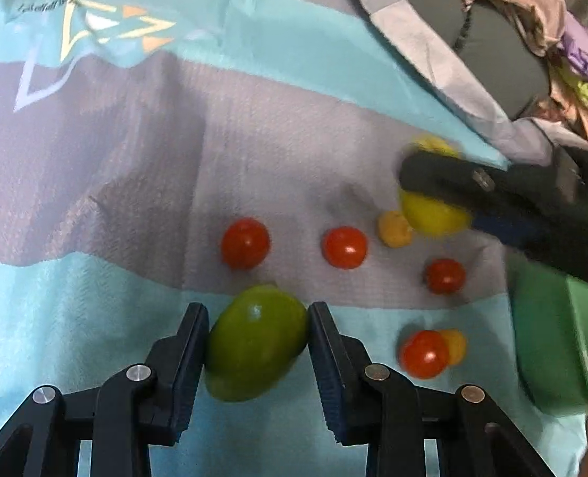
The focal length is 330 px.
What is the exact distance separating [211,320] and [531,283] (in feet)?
0.902

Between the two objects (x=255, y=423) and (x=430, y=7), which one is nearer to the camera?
(x=255, y=423)

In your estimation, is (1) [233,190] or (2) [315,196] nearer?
(1) [233,190]

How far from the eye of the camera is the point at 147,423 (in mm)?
62

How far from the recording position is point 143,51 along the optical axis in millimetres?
213

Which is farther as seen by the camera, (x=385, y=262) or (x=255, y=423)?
(x=385, y=262)

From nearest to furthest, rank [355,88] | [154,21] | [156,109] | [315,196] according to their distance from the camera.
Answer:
1. [156,109]
2. [315,196]
3. [154,21]
4. [355,88]

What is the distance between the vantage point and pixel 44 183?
0.484ft

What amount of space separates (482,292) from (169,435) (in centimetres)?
24.0

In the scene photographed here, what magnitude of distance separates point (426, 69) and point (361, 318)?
1.275ft

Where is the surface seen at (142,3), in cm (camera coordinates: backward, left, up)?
(-26.7, 16.3, 26.4)

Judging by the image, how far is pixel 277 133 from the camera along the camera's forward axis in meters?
0.230

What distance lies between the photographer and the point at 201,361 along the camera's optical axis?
0.100 meters

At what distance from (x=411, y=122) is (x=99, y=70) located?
26.6 cm

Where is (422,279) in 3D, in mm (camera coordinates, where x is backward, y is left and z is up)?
(-234, -98, -31)

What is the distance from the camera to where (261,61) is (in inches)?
11.00

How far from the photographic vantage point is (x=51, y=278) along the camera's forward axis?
0.118 metres

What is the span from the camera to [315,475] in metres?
0.137

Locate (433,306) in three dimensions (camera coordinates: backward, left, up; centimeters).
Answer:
(-22.7, -10.5, -5.1)

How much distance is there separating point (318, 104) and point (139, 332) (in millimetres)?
206

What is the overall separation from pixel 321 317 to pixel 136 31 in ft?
0.988

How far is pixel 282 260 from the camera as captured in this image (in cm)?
19.4

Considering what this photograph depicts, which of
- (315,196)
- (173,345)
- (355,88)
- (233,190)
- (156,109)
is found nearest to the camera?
(173,345)
